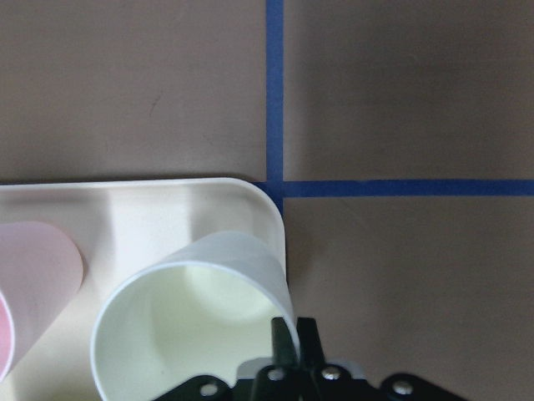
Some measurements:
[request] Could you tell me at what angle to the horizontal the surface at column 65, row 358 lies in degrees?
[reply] 1
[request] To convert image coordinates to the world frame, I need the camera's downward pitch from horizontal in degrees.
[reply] 81
